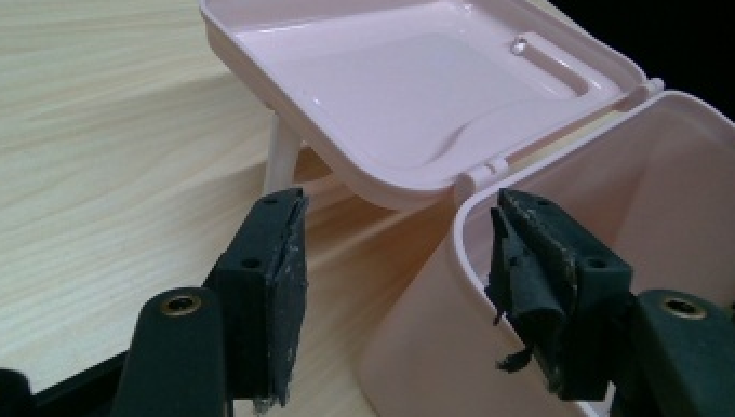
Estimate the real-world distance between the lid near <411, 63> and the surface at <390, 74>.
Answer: 22 millimetres
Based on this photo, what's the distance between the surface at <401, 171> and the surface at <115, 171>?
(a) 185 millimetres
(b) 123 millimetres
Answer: a
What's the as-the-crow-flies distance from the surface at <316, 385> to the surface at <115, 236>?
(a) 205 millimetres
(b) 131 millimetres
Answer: b
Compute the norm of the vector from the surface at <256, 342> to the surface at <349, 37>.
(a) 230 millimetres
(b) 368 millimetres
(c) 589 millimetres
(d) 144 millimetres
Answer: a
